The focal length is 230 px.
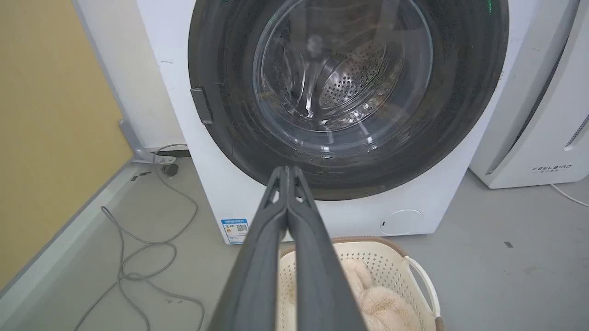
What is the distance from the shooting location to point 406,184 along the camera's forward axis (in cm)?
51.8

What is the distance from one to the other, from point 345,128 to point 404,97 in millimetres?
127

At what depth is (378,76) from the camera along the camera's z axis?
0.428 m

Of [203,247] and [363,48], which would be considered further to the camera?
[203,247]

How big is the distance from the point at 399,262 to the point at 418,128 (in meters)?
0.282

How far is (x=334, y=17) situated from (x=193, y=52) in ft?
0.749

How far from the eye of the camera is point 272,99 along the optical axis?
1.431 feet

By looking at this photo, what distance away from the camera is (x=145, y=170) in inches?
42.20

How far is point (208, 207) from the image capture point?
833 millimetres

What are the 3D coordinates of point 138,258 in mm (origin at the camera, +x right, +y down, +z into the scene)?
(-473, 308, 685)

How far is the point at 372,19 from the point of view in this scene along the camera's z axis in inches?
14.24

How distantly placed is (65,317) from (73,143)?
21.18 inches

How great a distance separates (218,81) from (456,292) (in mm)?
712

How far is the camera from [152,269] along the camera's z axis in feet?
2.134

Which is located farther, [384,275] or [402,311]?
[384,275]

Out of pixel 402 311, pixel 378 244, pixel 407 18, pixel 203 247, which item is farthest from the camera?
pixel 203 247

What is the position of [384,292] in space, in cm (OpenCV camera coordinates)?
(18.3, 26.2, 43.4)

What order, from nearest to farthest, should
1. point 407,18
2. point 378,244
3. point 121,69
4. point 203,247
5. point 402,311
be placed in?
point 407,18 < point 402,311 < point 378,244 < point 203,247 < point 121,69

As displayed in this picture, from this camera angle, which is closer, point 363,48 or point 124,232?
point 363,48

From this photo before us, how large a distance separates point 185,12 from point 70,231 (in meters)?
0.872

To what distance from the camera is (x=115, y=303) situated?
575mm

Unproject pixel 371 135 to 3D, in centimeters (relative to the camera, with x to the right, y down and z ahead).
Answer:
(16.8, -5.0, 47.0)

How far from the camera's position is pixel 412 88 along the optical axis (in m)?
0.409
